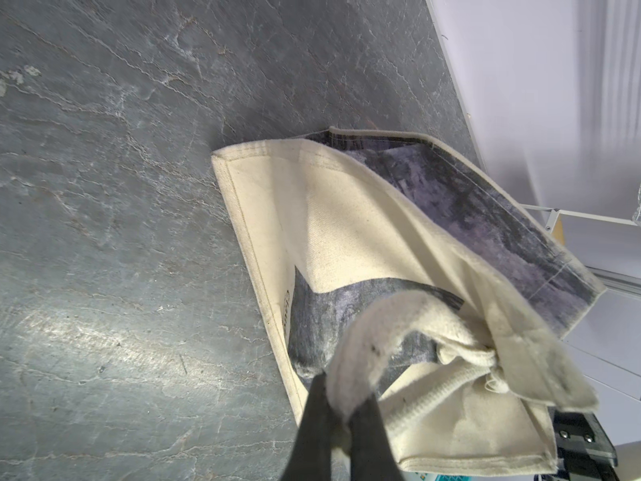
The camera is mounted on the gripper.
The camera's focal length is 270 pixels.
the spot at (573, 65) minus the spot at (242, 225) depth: 81 mm.
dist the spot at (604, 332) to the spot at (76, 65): 1069 mm.
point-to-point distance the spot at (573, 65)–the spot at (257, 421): 657 mm.
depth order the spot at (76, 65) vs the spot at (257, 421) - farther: The spot at (257, 421).
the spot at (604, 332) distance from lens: 657 mm.
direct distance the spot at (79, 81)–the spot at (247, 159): 129 mm.
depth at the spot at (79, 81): 207 mm.
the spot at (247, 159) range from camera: 274 mm.
